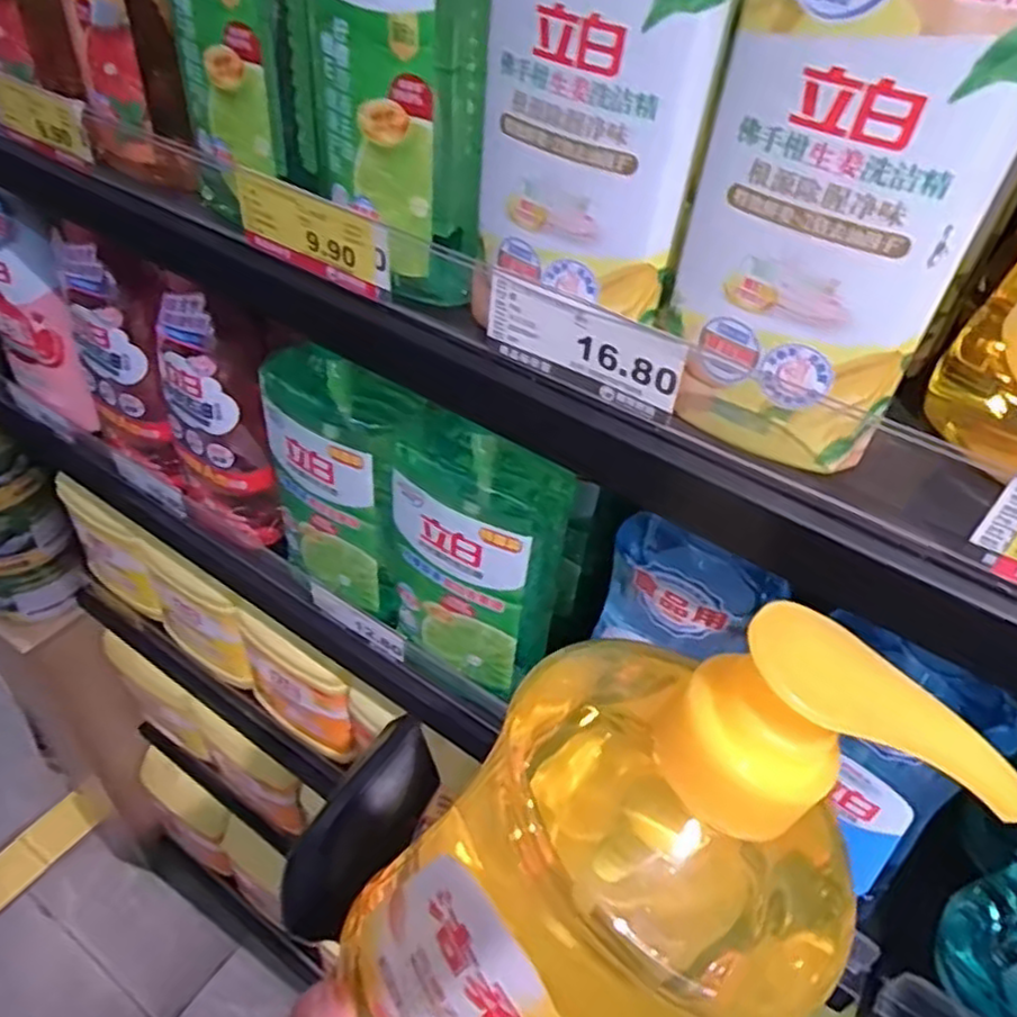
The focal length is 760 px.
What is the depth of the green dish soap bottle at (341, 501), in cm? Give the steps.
Endpoints: (280, 350), (392, 624)
Physical span ~ 21.2 cm
Span in pixels = sqrt((392 - 280)**2 + (624 - 350)**2) = 296 px
Depth = focal length * physical span / span in pixels = 760 * 21.2 / 296 = 54.4 cm
